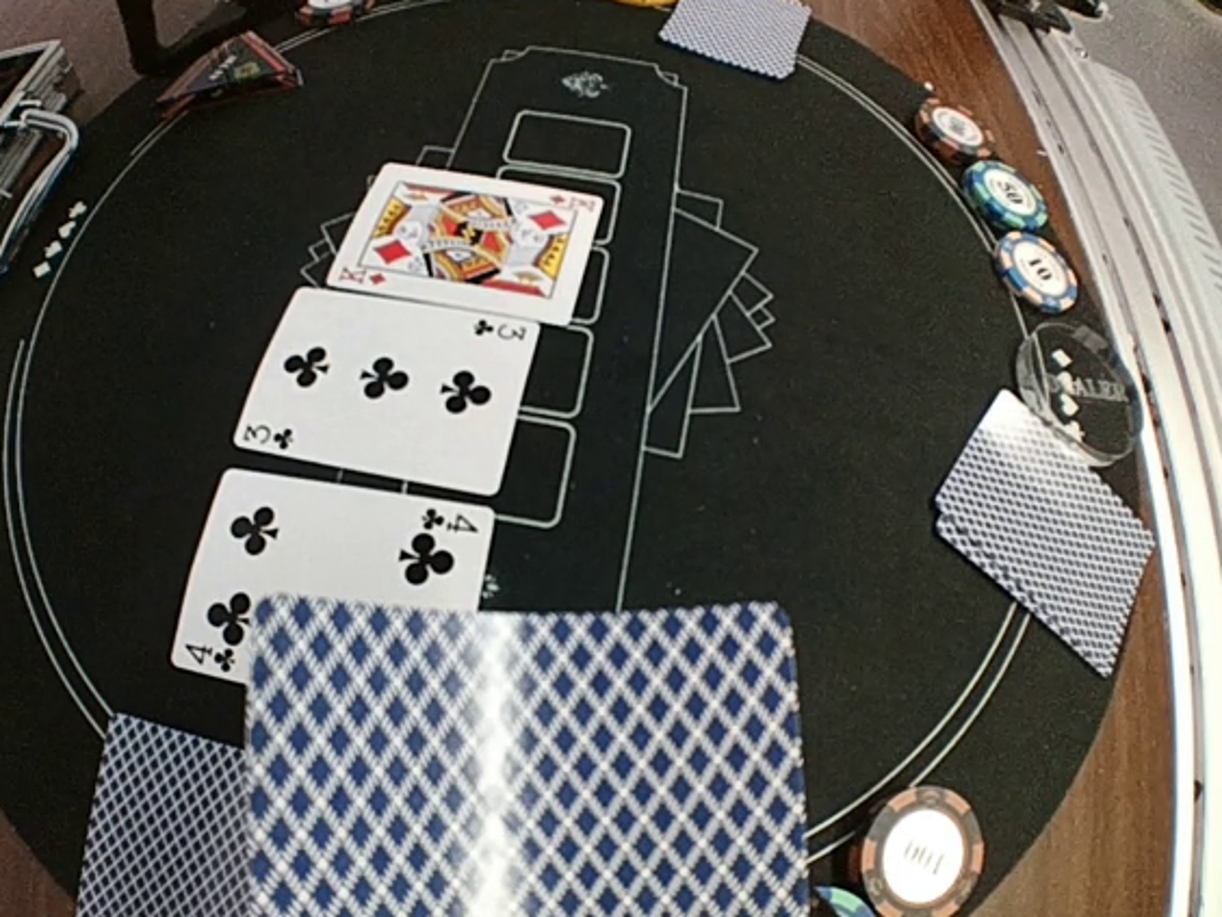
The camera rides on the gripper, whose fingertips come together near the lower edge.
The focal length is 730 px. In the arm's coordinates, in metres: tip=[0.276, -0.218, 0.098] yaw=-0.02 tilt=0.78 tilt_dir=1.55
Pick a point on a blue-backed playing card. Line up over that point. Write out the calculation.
Blue-backed playing card: pixel (525, 824)
Where the gripper would land: (555, 909)
Gap right in the picture ≈ -0.003 m
Gap up in the picture ≈ 0.014 m
Picture right, in the arm's axes = (cos(yaw), sin(yaw)) = (cos(-0.02), sin(-0.02)) = (1.000, -0.020)
Picture up, in the arm's axes = (-sin(yaw), cos(yaw)) = (0.020, 1.000)
Move = gap right * picture right + gap up * picture up = -0.003 * (1.000, -0.020) + 0.014 * (0.020, 1.000) = (-0.003, 0.014) m
Target = tip + move = (0.276, -0.218) + (-0.003, 0.014) = (0.273, -0.204) m
Distance to move = sqrt((-0.003)^2 + 0.014^2) = 0.014 m
Already lined up (within 0.02 m)? 0.014 < 0.02, so yes
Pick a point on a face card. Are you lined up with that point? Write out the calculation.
Face card: pixel (469, 228)
Where the gripper would land: (555, 909)
Gap right in the picture ≈ -0.031 m
Gap up in the picture ≈ 0.199 m
Picture right, in the arm's axes = (cos(yaw), sin(yaw)) = (cos(-0.02), sin(-0.02)) = (1.000, -0.020)
Picture up, in the arm's axes = (-sin(yaw), cos(yaw)) = (0.020, 1.000)
Move = gap right * picture right + gap up * picture up = -0.031 * (1.000, -0.020) + 0.199 * (0.020, 1.000) = (-0.027, 0.200) m
Target = tip + move = (0.276, -0.218) + (-0.027, 0.200) = (0.249, -0.018) m
Distance to move = sqrt((-0.027)^2 + 0.200^2) = 0.202 m
Lined up (within 0.02 m)? 0.202 >= 0.02, so no
